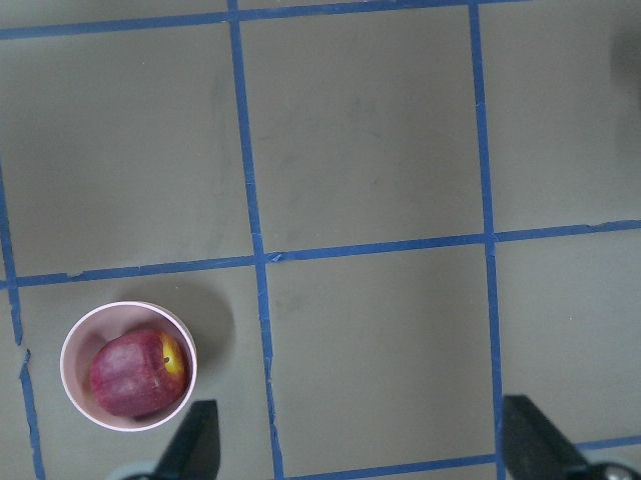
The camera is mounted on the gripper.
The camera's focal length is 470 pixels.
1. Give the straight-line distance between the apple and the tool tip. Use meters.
0.301
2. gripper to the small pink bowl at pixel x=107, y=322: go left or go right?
left
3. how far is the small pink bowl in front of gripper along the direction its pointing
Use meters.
0.281
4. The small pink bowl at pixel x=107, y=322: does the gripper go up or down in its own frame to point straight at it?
down
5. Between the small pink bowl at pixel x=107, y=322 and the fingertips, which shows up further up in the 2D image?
the small pink bowl at pixel x=107, y=322
